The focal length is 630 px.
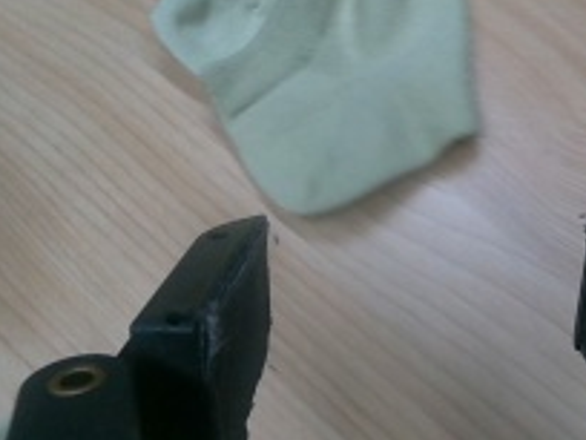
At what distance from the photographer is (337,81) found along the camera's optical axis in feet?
0.69

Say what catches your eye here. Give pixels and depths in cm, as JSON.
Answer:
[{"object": "folded sock", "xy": [343, 67], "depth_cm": 21.3}]

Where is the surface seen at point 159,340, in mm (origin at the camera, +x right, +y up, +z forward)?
(-15, -14, 72)

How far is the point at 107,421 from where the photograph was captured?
0.06 meters

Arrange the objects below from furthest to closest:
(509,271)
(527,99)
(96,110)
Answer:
(96,110), (527,99), (509,271)

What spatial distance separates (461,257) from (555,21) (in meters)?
0.09

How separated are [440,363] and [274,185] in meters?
0.07

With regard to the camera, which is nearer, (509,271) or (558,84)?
(509,271)

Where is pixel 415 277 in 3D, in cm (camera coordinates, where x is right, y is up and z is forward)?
(3.7, -1.7, 18.2)

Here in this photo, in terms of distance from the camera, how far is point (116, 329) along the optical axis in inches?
7.53

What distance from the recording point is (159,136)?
0.709 feet

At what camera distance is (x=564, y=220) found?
0.18 meters

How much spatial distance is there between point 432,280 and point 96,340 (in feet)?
0.33

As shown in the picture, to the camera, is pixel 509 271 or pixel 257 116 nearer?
pixel 509 271

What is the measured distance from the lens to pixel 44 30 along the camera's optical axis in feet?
0.80

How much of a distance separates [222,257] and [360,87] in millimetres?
134

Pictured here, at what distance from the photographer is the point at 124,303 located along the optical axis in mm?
194

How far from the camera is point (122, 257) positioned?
200 mm
